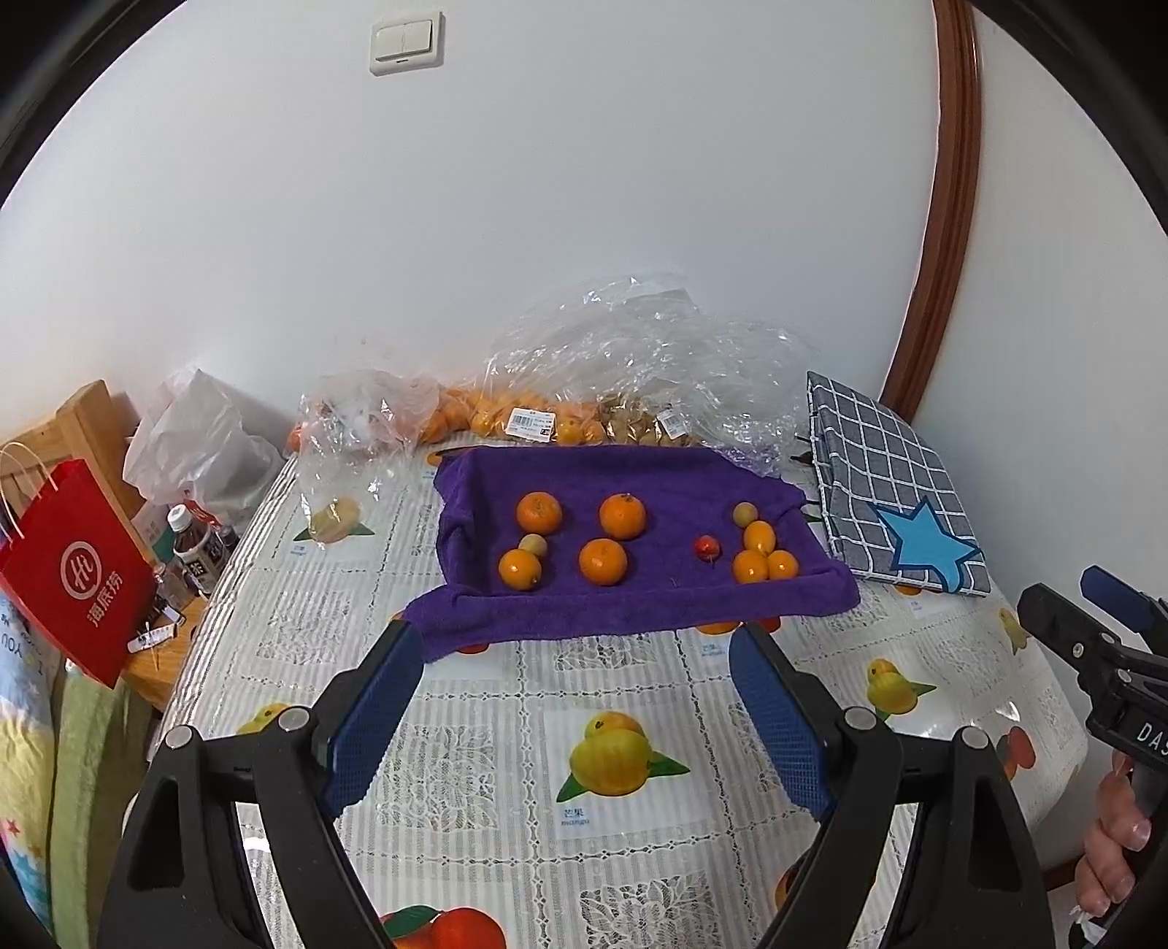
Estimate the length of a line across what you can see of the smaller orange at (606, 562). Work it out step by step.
Physical span: about 4.0 cm
Edges: (578, 562), (627, 562)
Apparent span = 627 - 578 = 49 px
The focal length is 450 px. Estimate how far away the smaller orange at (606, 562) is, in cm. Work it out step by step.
Depth = focal length * physical span / apparent span = 450 * 4.0 / 49 = 36.7 cm
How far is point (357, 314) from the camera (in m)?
0.525
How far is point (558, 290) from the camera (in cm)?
54.1
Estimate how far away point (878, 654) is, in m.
0.322
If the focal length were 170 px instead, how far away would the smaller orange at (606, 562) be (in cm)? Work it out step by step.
Depth = focal length * physical span / apparent span = 170 * 4.0 / 49 = 13.9 cm
